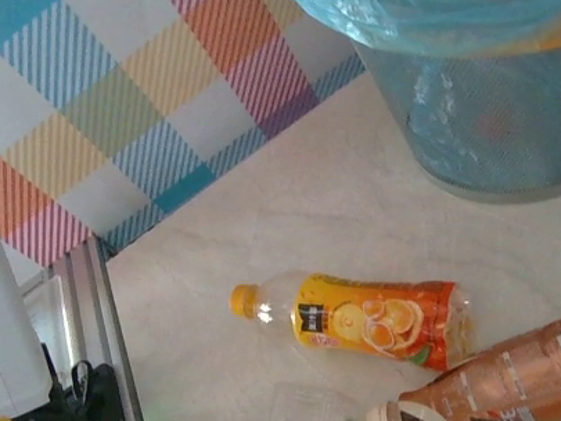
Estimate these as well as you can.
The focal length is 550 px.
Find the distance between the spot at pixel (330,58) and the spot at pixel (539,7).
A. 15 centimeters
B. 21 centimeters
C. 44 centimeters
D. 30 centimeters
C
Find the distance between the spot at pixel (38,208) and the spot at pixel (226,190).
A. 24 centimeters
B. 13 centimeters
A
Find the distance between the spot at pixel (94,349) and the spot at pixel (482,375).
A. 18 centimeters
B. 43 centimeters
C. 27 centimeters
B
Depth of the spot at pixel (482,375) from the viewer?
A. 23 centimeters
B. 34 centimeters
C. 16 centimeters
B
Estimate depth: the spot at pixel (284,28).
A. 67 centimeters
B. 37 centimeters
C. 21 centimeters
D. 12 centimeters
A
